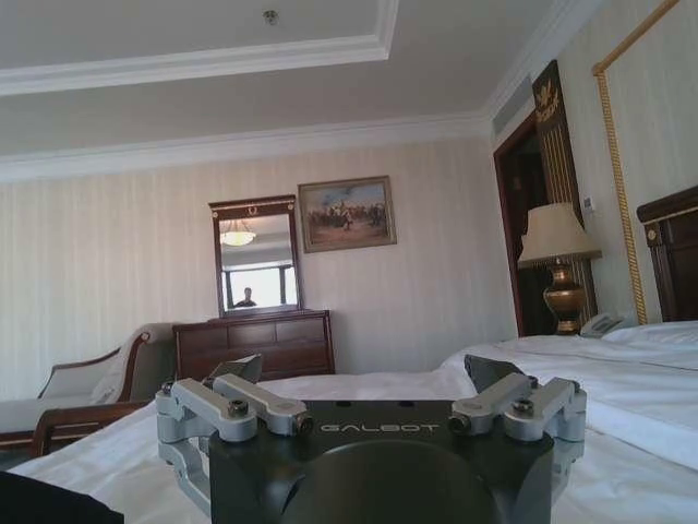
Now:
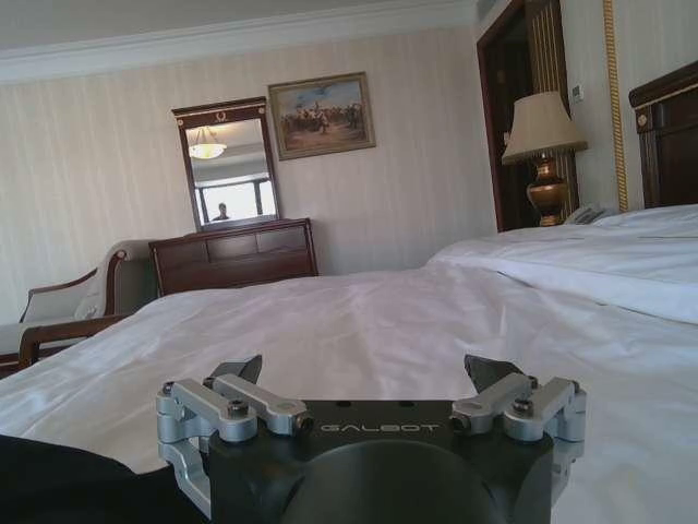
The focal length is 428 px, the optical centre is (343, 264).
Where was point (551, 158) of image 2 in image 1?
[567, 264]
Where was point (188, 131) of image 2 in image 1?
[221, 222]
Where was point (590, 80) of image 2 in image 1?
[600, 193]
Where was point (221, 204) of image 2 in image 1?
[247, 288]
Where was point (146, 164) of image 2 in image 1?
[179, 251]
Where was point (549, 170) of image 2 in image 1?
[564, 276]
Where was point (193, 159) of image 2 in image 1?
[223, 246]
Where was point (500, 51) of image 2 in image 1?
[515, 162]
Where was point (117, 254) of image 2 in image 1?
[141, 336]
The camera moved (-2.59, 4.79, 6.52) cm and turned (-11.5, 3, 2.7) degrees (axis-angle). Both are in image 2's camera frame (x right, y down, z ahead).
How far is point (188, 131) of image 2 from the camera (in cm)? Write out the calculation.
Match in image 1: (221, 222)
Lens distortion: small
Corrected for the turn = (221, 222) rotated by (11.5, -3, -2.7) degrees = (187, 138)
Shift in y = 138 − 131 = 7 px, too small to triangulate
Depth ≈ 339.7 cm
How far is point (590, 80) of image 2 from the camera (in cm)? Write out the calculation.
Match in image 1: (600, 193)
Lens distortion: small
Corrected for the turn = (600, 193) rotated by (11.5, -3, -2.7) degrees = (578, 92)
Shift in x = 578 − 590 = -12 px
Pixels from centre = 578 − 343 = 235 px
Depth = (focal length × move right − pixels from centre × move ahead) ÷ shift = (428 × (-2.59) − 235 × 6.52) ÷ (-12) = (-1108.52 − 1532.2) ÷ (-12) = -2640.72 ÷ (-12) = 220.1 cm
